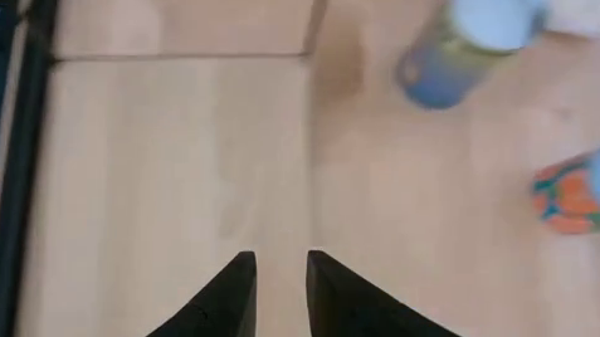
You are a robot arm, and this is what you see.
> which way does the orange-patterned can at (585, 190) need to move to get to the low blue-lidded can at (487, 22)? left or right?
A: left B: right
A
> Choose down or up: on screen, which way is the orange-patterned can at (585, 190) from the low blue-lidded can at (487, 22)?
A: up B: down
B
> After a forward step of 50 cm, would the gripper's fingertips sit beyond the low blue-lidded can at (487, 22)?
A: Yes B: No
A
